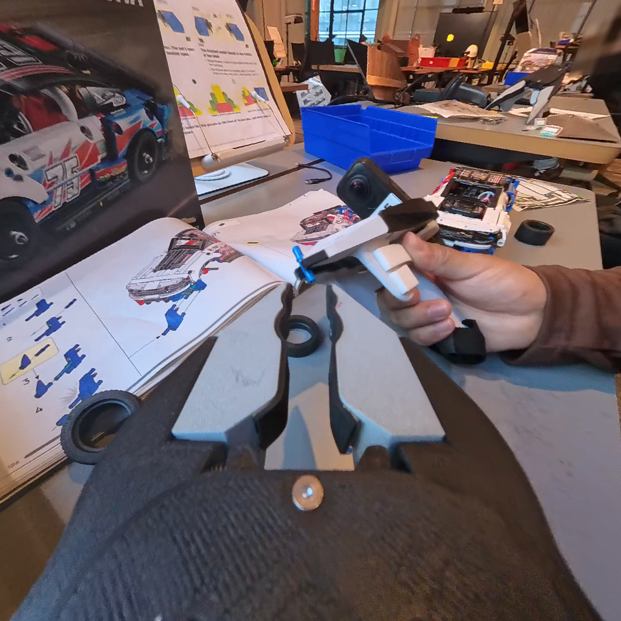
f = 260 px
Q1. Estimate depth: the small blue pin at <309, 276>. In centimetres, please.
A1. Close to 15.1 cm.

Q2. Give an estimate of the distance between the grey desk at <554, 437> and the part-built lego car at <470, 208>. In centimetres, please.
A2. Around 29.3 cm.

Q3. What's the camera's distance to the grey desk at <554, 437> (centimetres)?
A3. Somewhere near 19.0 cm.

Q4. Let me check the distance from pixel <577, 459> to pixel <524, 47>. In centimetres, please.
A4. Straight line: 333.7 cm.

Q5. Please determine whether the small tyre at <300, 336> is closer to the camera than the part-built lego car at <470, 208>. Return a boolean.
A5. true

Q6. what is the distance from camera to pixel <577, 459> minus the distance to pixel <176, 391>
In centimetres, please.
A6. Around 10.6 cm deeper.

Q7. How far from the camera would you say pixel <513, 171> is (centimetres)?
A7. It's 67.1 cm away.

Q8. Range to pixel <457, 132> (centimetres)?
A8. Around 66.1 cm.

